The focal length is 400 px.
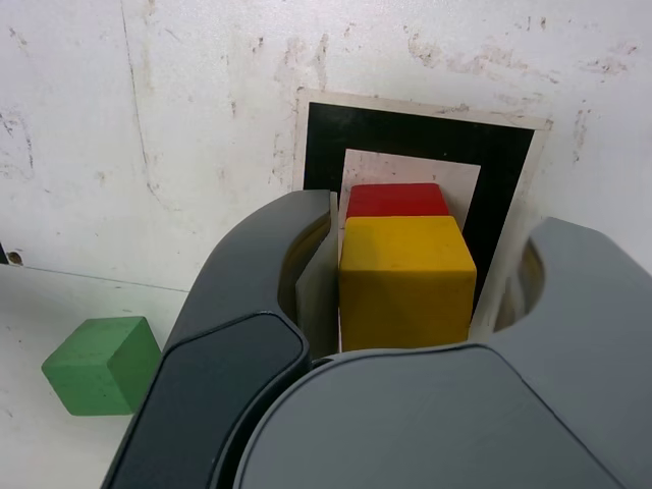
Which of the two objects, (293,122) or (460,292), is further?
(293,122)

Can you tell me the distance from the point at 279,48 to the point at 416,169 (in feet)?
0.257

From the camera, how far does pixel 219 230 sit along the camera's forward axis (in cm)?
20.6

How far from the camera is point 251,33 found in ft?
0.531

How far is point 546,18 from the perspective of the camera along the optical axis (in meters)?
0.149

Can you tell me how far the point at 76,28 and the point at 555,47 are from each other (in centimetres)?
19.7

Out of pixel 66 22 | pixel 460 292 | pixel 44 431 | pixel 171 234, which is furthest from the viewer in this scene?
pixel 44 431

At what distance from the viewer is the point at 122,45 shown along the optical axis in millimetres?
169

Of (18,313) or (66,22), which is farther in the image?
(18,313)

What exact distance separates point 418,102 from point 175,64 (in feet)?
0.346

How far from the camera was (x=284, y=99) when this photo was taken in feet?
0.566

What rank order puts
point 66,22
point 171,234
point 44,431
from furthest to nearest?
point 44,431, point 171,234, point 66,22

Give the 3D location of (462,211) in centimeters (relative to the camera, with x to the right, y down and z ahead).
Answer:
(6.6, -1.6, 18.8)

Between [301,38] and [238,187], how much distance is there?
0.239ft

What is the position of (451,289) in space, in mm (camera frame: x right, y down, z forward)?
(37, 13, 114)

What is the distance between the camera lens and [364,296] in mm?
118

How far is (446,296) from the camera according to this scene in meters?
0.115

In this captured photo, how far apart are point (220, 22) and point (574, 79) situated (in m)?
0.144

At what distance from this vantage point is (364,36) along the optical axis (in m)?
0.158

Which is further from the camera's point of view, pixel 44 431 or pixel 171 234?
pixel 44 431

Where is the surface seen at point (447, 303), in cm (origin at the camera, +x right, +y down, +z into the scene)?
(3.6, 1.7, 11.5)

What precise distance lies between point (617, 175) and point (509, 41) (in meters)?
0.077

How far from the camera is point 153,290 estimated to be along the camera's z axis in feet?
0.754
